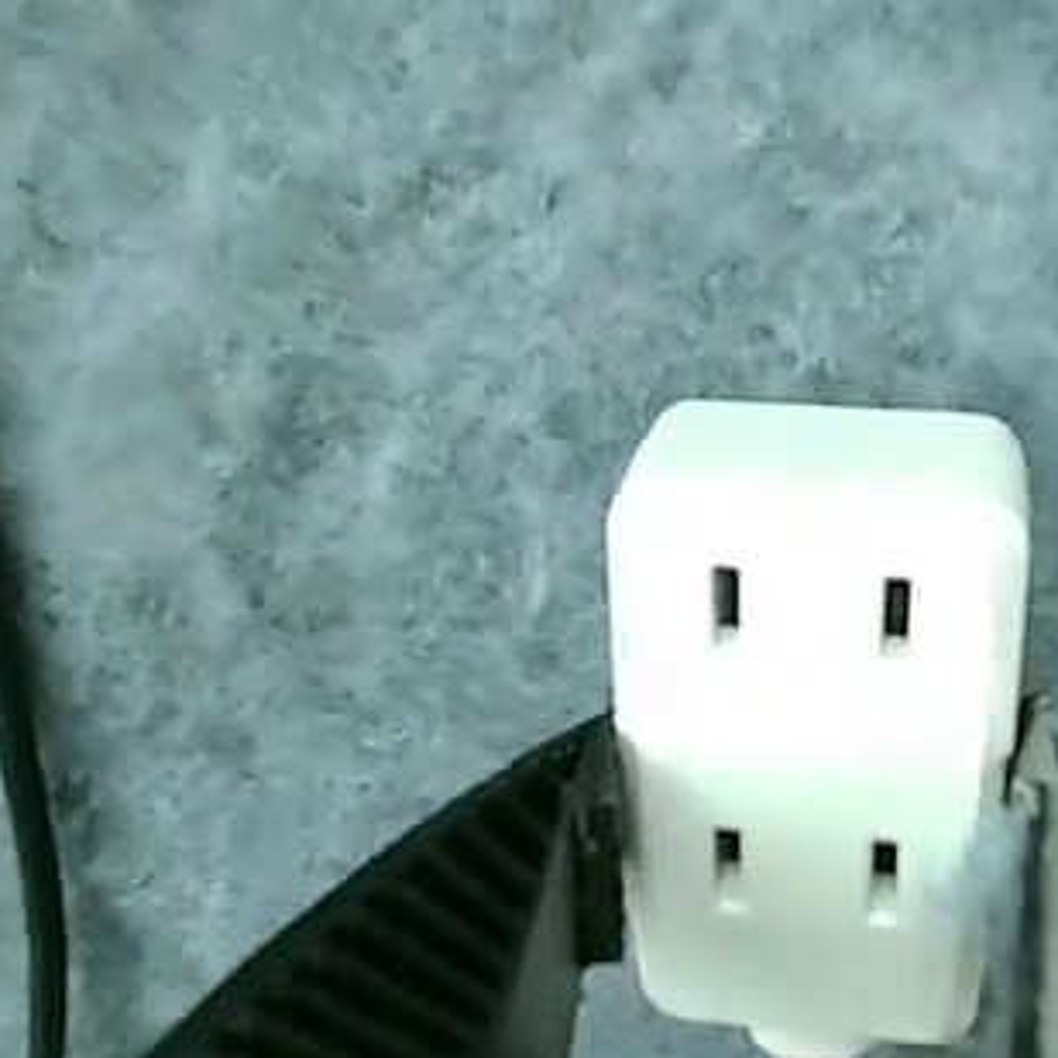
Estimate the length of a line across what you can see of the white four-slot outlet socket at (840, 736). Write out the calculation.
Real size: about 3.0 cm
Edge pixels: (616, 726), (1011, 745)
Size in pixels = sqrt((1011 - 616)^2 + (745 - 726)^2) = 395 px
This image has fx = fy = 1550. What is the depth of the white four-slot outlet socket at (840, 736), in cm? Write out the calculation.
Depth = focal length * real size / size in pixels = 1550 * 3.0 / 395 = 11.8 cm
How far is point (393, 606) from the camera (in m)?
0.138
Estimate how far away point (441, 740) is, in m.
0.143
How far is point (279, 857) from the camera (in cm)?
14.8
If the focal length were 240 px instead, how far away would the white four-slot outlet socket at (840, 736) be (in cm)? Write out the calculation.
Depth = focal length * real size / size in pixels = 240 * 3.0 / 395 = 1.8 cm
